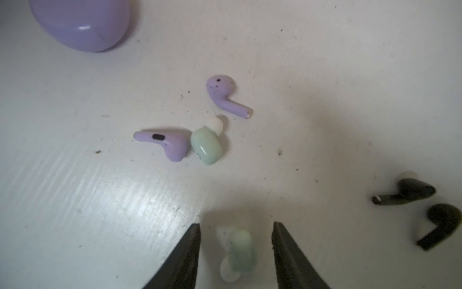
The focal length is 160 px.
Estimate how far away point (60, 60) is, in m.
0.101
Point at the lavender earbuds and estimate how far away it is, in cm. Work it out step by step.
Location: (225, 95)
Edge pixels: (213, 76), (239, 116)
Size in pixels = √((239 − 213)² + (116 − 76)²) = 48 px
Real size ≈ 2.8 cm
Distance = focal length × real size / size in pixels = 160 × 2.8 / 48 = 9.3 cm
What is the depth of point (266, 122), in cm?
10.9
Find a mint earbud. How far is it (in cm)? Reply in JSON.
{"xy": [241, 252], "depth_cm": 10.2}
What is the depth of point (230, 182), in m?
0.105
